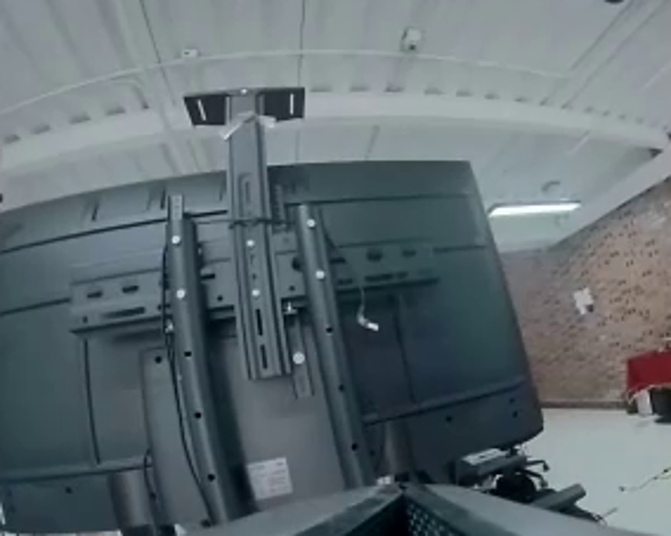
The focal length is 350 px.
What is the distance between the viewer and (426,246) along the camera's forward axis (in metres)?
0.730

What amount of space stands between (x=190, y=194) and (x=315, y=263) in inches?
13.40

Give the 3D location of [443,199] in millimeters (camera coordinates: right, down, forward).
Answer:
(240, -161, 789)

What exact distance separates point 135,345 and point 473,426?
2.059ft

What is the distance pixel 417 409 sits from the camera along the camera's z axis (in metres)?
0.593

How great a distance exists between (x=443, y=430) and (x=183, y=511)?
46.1 centimetres

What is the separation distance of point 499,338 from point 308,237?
1.399ft

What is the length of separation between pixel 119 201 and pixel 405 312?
636 millimetres

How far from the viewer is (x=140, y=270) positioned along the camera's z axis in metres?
0.626

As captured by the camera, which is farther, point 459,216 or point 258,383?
point 459,216

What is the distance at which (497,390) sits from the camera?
614mm

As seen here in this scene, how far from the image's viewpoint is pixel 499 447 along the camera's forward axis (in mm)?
563

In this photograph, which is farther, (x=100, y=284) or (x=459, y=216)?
(x=459, y=216)

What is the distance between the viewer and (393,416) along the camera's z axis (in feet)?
1.921

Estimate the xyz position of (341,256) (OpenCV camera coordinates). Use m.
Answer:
(0.011, -0.023, 0.703)

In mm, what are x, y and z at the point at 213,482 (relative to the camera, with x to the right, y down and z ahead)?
(-176, 284, 432)

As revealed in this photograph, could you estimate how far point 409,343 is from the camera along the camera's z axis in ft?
2.108

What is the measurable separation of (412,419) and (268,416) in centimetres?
24.9

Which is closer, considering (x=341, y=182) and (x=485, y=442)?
(x=485, y=442)

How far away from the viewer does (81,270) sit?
63.5 centimetres

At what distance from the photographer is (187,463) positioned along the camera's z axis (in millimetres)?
514
